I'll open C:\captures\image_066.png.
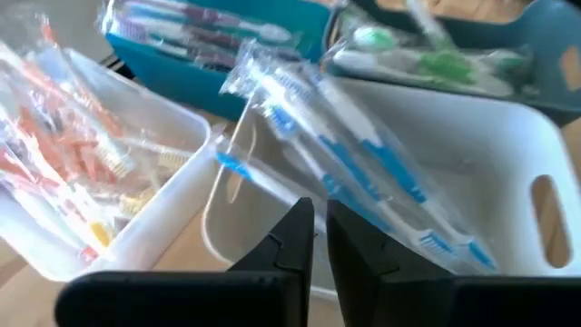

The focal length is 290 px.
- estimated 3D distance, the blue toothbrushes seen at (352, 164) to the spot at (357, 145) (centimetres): 1.5
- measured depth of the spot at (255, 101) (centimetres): 19.2
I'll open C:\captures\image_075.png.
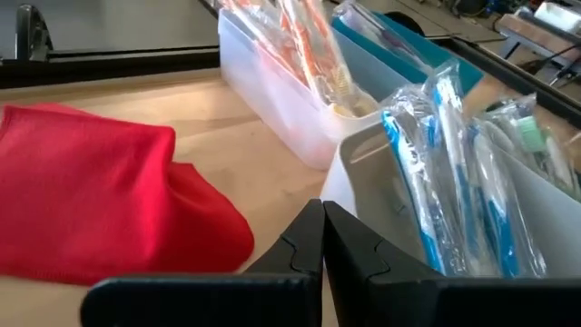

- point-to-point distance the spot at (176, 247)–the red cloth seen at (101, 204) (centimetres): 5.6
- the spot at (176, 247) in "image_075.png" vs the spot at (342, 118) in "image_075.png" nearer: spot at (176, 247) in "image_075.png"
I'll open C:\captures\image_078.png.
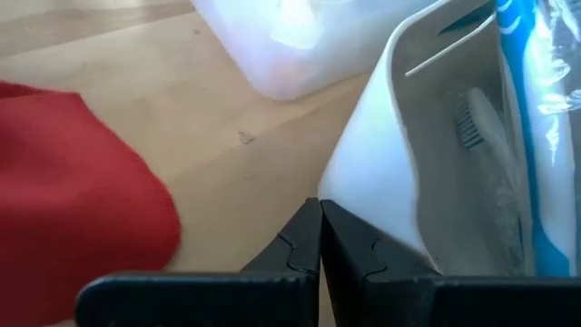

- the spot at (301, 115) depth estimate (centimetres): 16.0
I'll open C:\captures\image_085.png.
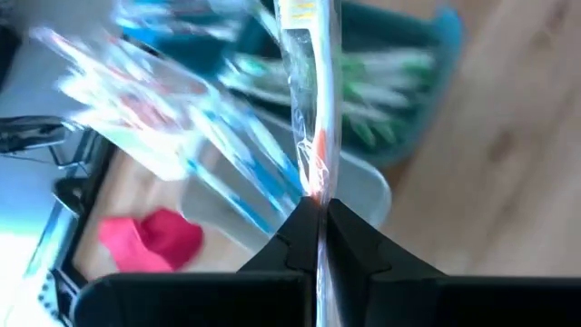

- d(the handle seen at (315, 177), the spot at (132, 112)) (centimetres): 35.1
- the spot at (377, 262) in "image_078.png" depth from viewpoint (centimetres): 6.2
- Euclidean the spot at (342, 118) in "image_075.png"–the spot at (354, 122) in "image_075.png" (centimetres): 0.9
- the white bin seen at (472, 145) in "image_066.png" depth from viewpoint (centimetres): 22.9
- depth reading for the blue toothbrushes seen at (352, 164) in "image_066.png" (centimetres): 19.8
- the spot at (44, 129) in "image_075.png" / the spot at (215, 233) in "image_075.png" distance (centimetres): 13.6
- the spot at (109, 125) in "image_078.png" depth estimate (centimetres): 13.0
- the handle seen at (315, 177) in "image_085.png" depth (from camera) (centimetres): 10.5
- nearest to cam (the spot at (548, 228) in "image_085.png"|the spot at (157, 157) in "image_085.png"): spot at (548, 228) in "image_085.png"
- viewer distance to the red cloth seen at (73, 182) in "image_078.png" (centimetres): 9.7
